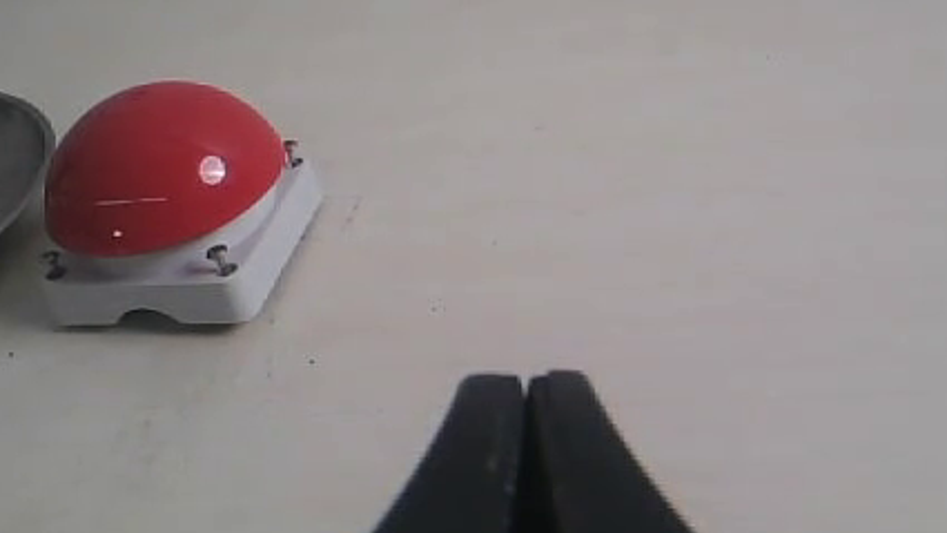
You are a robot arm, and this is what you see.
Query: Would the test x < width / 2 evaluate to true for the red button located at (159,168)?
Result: yes
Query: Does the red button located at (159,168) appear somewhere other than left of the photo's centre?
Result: no
